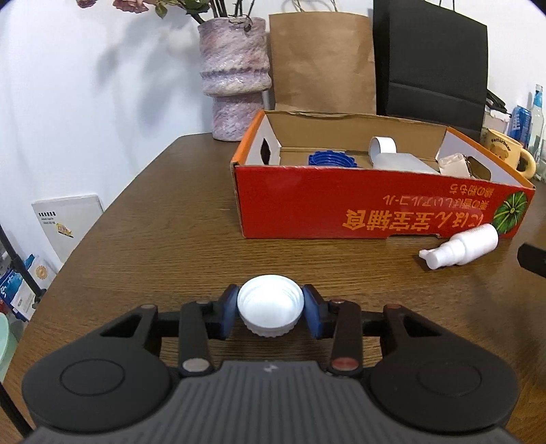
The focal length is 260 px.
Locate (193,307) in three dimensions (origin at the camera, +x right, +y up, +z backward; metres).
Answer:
(-0.032, -0.033, -0.098)

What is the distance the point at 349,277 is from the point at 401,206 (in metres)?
0.075

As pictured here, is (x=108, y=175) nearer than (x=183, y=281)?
No

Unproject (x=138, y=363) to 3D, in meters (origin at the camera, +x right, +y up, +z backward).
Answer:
(-0.035, -0.036, -0.054)

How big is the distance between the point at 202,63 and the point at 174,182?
0.790ft

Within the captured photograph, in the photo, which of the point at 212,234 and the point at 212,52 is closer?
the point at 212,234

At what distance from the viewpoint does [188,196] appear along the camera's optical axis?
0.299 metres

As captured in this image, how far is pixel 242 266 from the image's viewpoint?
0.203m

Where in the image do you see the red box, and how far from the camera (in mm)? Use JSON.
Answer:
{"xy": [358, 205], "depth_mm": 197}

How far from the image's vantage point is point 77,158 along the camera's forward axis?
597 mm

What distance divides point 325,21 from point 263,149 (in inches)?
13.13

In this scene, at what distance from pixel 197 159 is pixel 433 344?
412 mm

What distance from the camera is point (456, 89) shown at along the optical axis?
36.0cm

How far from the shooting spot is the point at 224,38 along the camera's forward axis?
1.101 feet

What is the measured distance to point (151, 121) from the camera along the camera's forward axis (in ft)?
1.792

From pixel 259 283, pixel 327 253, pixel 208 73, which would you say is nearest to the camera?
pixel 259 283

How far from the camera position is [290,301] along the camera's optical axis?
0.456 ft

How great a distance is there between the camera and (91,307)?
0.539 feet
